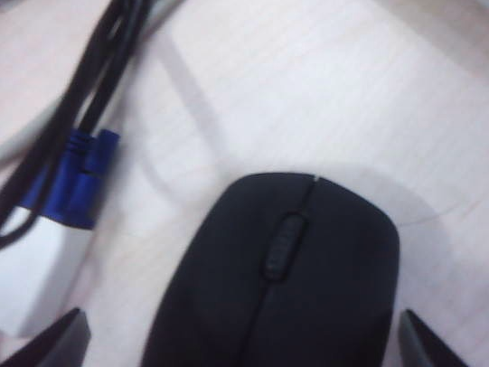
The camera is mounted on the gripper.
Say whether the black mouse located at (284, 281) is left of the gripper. No.
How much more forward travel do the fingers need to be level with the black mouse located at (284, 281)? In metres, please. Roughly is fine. 0.01 m.
